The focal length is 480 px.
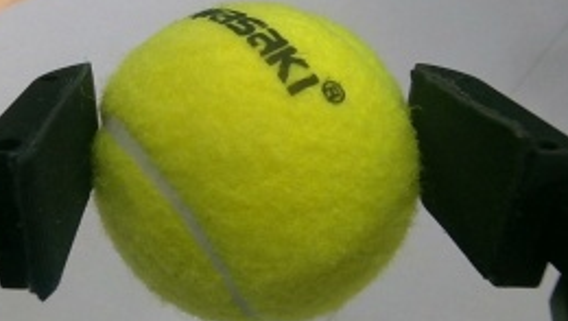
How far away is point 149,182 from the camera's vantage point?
71 millimetres

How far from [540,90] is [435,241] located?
17.0 cm

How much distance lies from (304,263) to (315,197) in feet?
0.034

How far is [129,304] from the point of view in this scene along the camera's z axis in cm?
22.1

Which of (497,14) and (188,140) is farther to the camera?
(497,14)

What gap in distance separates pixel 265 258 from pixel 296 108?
0.022 metres

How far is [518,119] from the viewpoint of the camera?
85mm

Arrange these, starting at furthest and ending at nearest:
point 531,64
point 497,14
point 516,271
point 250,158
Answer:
point 497,14
point 531,64
point 516,271
point 250,158

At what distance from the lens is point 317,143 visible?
6.9cm

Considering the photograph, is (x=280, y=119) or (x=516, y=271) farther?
(x=516, y=271)

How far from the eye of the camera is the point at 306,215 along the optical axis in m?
0.070

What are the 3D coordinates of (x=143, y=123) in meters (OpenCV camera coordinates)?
(-0.022, -0.006, 0.070)

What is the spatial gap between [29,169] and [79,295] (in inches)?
6.76

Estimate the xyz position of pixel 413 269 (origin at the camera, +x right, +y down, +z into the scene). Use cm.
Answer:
(6.8, 5.8, 26.6)

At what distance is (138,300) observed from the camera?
8.77 inches

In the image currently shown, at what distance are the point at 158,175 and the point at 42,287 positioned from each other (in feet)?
0.098

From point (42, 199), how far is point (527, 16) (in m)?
0.448

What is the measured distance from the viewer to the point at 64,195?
8.2 centimetres

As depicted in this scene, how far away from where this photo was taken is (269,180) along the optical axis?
0.067 metres

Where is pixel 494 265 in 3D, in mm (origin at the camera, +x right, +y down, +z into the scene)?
(36, 18, 88)

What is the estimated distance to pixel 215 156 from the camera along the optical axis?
6.7 cm

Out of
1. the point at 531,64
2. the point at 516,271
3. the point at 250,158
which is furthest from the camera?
the point at 531,64
